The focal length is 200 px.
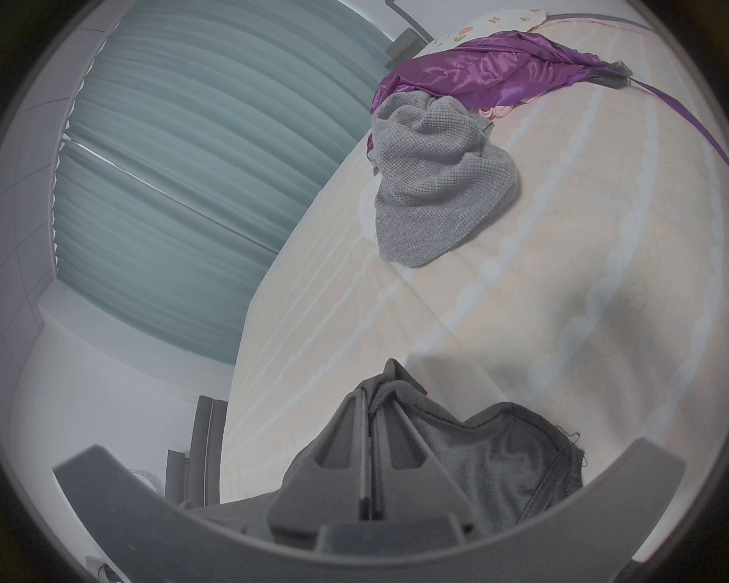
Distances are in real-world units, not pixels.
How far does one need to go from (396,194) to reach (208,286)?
1764 mm

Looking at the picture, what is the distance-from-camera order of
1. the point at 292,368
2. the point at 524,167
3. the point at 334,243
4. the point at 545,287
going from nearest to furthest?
the point at 545,287, the point at 524,167, the point at 292,368, the point at 334,243

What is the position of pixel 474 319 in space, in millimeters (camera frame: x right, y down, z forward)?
(85, 21, 137)

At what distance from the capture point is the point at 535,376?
89 millimetres

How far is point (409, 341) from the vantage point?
0.175 metres

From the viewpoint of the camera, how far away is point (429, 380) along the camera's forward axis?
144 millimetres

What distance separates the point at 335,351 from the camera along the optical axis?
25.7cm

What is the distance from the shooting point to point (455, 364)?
0.134 m

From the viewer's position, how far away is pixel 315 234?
0.591 metres

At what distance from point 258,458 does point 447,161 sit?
569mm

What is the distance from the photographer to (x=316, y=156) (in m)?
1.078

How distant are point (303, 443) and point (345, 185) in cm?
65.4

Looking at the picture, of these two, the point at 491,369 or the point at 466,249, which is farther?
the point at 466,249

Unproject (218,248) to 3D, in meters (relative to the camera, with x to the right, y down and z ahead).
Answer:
(-1.058, -0.317, 1.216)

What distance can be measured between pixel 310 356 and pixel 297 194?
47.76 inches

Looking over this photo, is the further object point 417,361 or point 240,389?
point 240,389

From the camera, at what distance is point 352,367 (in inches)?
8.59

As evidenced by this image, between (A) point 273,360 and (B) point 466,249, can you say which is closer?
(B) point 466,249

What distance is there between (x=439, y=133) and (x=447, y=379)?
21.6 cm

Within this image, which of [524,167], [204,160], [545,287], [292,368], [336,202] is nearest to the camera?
[545,287]

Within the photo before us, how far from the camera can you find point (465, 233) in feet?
0.510

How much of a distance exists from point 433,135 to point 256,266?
1.515 m

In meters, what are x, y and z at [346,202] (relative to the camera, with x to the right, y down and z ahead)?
(-0.044, -0.235, 0.489)
